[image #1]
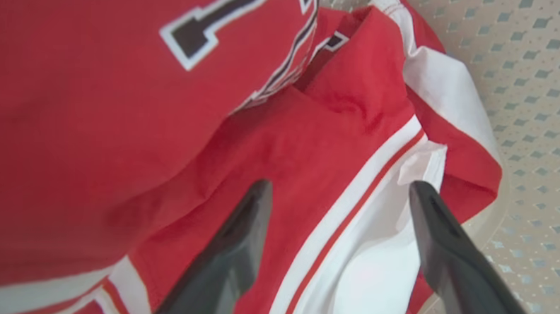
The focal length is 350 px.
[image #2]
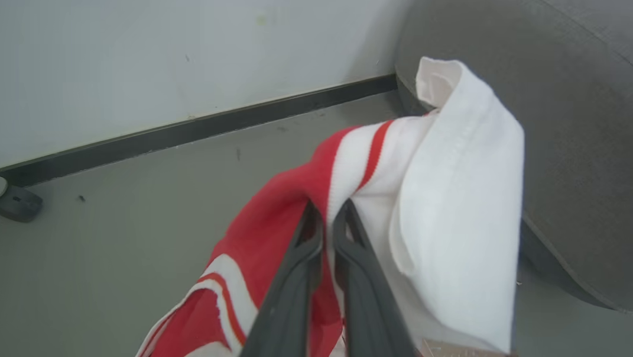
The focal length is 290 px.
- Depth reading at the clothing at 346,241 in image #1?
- Approx. 17.7 cm
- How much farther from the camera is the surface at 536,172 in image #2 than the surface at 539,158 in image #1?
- 16.9 cm
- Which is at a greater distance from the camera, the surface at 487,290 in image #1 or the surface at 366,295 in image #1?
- The surface at 366,295 in image #1
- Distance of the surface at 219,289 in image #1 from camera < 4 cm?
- No
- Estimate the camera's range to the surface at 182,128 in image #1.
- Approx. 9.5 cm
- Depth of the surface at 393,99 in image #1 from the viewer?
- Approx. 17.0 cm
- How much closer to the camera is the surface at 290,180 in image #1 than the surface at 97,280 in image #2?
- 23.3 cm
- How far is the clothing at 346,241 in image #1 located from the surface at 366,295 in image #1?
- Approx. 3.2 cm
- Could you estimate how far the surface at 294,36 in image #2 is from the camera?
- Approx. 45.0 cm
